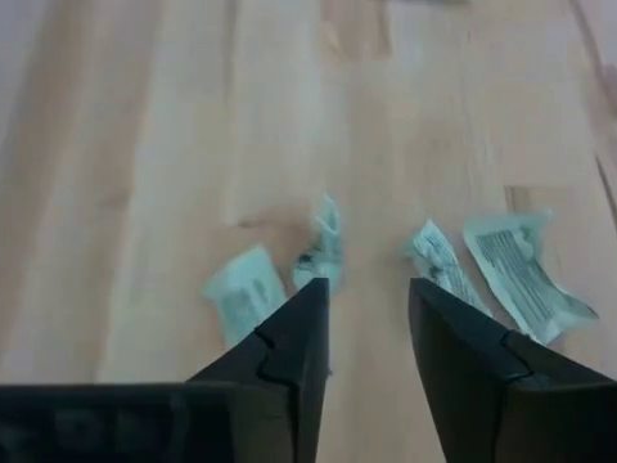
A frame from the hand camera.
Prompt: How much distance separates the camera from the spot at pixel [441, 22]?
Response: About 221 mm.

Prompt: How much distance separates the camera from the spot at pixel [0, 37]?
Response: About 268 mm.

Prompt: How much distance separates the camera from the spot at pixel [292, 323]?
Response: About 79 mm.

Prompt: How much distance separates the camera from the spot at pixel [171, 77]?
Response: About 235 mm.

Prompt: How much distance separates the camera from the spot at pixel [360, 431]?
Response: About 154 mm.

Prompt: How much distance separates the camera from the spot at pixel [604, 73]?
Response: About 194 mm.

